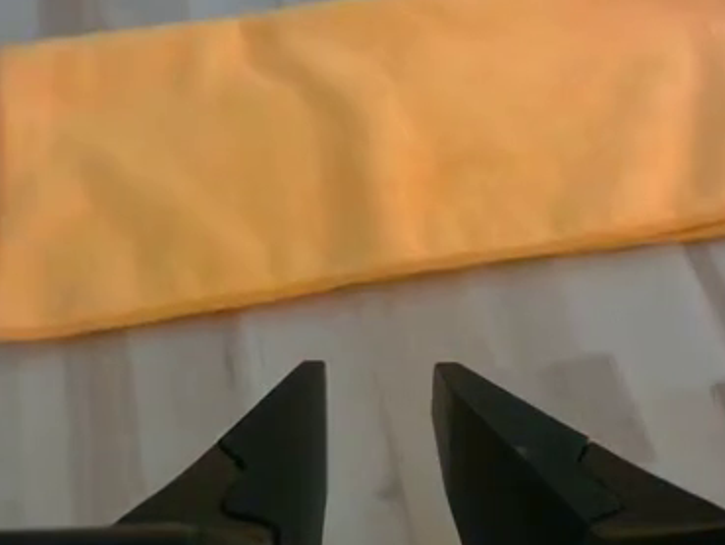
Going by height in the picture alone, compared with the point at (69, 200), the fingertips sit lower.
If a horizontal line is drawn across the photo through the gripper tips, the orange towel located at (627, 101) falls above it.
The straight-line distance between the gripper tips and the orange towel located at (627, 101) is 23.4 cm.
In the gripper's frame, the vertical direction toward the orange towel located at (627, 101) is up.
